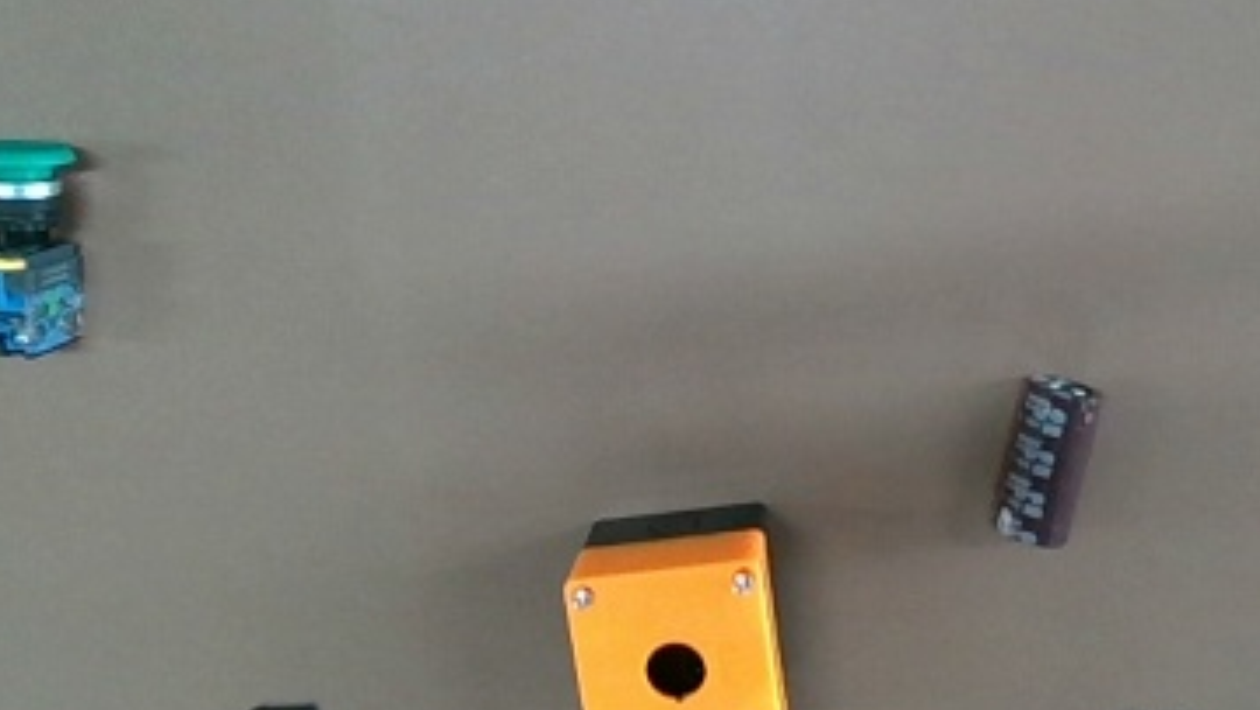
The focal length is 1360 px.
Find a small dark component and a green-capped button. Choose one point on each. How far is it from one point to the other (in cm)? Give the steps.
Small dark component: pixel (1051, 459), depth ≈ 51.9 cm
Green-capped button: pixel (19, 246), depth ≈ 49.7 cm
Difference across the image ≈ 39.3 cm
Depth difference = 51.9 - 49.7 = 2.2 cm
Straight-line distance = sqrt(difference across the image^2 + depth difference^2) = sqrt(39.3^2 + 2.2^2) = 39.4 cm
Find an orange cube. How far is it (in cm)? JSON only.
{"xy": [677, 648], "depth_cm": 50.4}
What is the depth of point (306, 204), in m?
0.526
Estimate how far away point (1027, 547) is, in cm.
55.6
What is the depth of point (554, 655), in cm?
56.1
